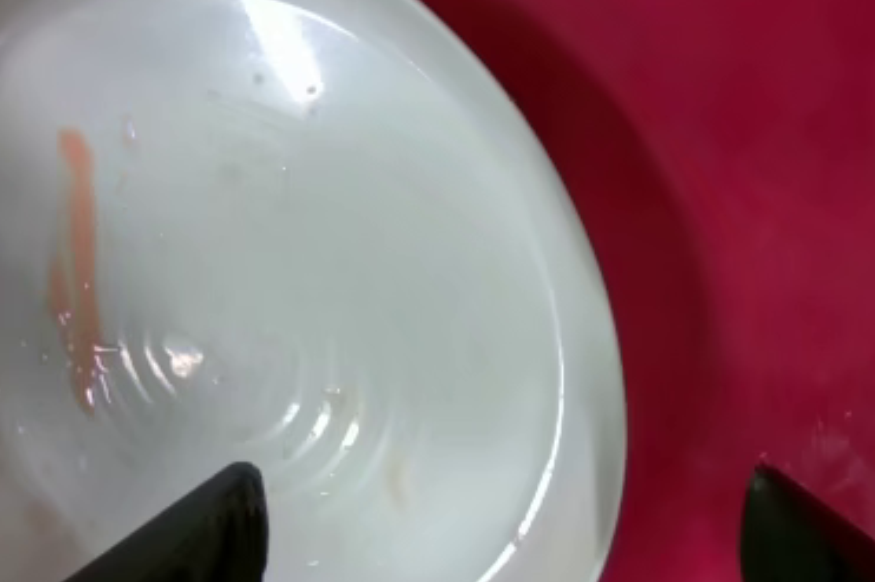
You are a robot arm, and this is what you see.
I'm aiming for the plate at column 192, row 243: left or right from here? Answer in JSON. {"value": "left"}
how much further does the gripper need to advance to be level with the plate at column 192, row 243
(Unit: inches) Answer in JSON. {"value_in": 3}
